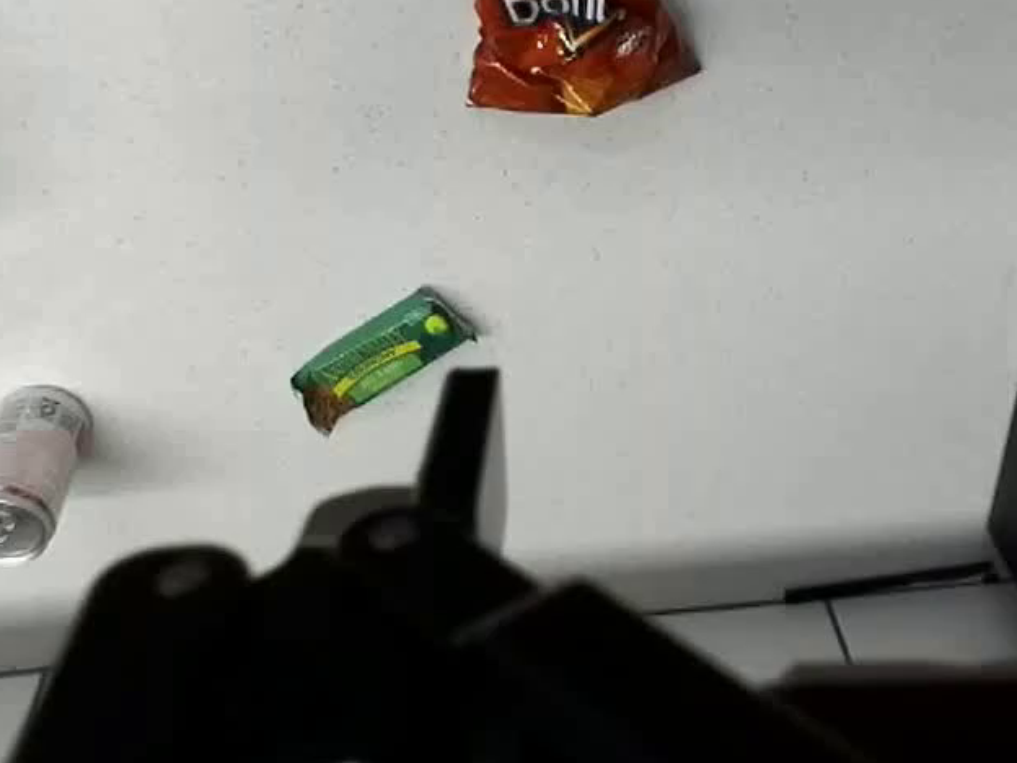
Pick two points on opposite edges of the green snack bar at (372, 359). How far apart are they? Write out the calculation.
Real size ≈ 12.3 cm
Edges: (302, 405), (456, 307)
Apparent size = √((456 − 302)² + (405 − 307)²) = 183 px
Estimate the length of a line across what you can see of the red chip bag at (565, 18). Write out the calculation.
Real size ≈ 10.6 cm
Edges: (476, 28), (674, 6)
Apparent size = √((674 − 476)² + (28 − 6)²) = 199 px
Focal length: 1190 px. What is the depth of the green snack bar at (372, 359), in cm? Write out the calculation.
Distance from the camera = focal length × real size ÷ apparent size = 1190 × 12.3 ÷ 183 = 80.0 cm
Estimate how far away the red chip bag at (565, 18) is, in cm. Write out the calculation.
Distance from the camera = focal length × real size ÷ apparent size = 1190 × 10.6 ÷ 199 = 63.4 cm
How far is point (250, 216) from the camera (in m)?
0.710
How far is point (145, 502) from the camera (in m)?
0.823
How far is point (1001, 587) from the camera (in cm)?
97.0
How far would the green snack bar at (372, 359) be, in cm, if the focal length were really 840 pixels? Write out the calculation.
Distance from the camera = focal length × real size ÷ apparent size = 840 × 12.3 ÷ 183 = 56.5 cm
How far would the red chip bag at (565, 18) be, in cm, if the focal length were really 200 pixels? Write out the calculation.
Distance from the camera = focal length × real size ÷ apparent size = 200 × 10.6 ÷ 199 = 10.7 cm
